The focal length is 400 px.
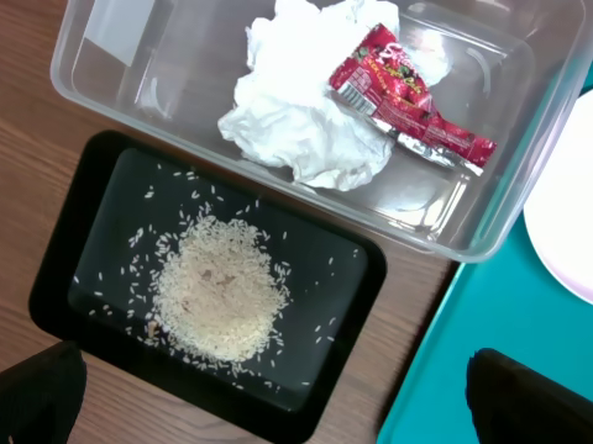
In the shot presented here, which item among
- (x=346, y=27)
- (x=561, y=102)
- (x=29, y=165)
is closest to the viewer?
(x=561, y=102)

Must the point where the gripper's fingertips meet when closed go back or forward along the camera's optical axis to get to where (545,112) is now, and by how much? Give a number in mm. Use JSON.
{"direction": "forward", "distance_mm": 154}

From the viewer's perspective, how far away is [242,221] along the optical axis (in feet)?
1.184

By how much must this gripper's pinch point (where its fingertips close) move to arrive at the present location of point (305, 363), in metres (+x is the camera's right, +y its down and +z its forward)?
(0.013, 0.094, 0.269)

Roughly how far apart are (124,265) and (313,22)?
27.2 cm

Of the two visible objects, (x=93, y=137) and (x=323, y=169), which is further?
(x=93, y=137)

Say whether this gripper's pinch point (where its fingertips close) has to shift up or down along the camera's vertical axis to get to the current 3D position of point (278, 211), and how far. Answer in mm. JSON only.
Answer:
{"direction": "up", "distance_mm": 43}

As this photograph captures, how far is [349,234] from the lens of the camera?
0.354m

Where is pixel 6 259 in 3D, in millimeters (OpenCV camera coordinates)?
(-289, 38, 385)

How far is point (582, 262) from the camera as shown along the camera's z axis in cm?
33.8

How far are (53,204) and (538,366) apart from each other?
46.4cm

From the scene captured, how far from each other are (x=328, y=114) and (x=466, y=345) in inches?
9.09

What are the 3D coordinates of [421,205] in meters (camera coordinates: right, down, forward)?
(0.107, -0.014, 0.348)

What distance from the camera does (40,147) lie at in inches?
14.81

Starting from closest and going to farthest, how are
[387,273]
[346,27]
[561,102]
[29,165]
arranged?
[561,102], [346,27], [387,273], [29,165]

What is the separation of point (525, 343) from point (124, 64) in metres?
0.416

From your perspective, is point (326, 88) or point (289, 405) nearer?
point (326, 88)

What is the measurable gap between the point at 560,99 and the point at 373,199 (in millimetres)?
149

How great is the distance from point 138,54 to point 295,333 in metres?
0.283

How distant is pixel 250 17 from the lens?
1.158 feet

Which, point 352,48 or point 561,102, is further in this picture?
point 352,48

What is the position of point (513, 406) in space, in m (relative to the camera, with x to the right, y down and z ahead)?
(0.043, 0.036, 0.080)

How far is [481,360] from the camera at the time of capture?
9.3 centimetres

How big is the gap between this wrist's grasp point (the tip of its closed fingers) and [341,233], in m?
0.264

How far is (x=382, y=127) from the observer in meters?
0.315

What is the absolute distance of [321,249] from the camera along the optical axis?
0.357 meters

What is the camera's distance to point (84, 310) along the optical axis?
0.377 metres
